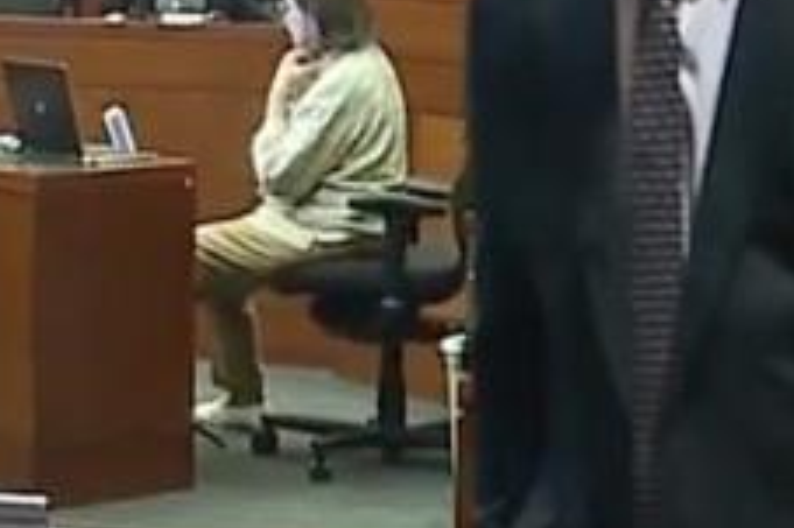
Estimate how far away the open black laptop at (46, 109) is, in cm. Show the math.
Opposite edges: (32, 60), (51, 160)
Real size: about 22.2 cm
Apparent size = sqrt((51 - 32)^2 + (160 - 60)^2) = 102 px
Focal length: about 3000 px
Depth = focal length * real size / apparent size = 3000 * 22.2 / 102 = 652.9 cm
